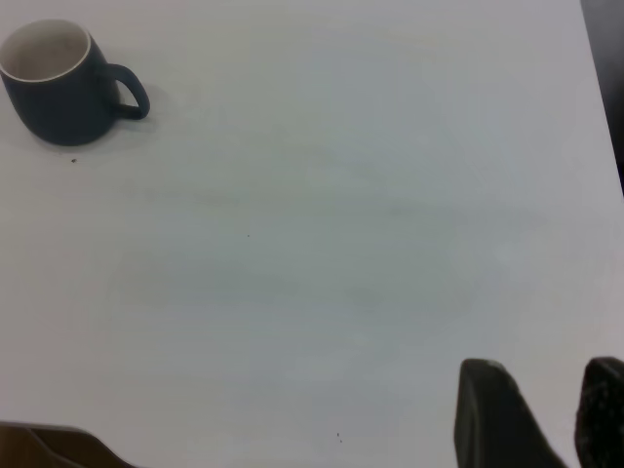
- what is distance of point (292,30) to the camera
Tell me briefly.
- Estimated at 65.5cm.
- Depth to point (174,248), please. Answer in a sentence.
- The camera is 52.4cm from point (174,248).
- Nearer to camera: point (287,85), or point (25,89)? Tell me briefly.
- Going with point (25,89).
- Tell me the distance from the camera to point (265,211). Tell me briefly.
- Close to 54.3cm.
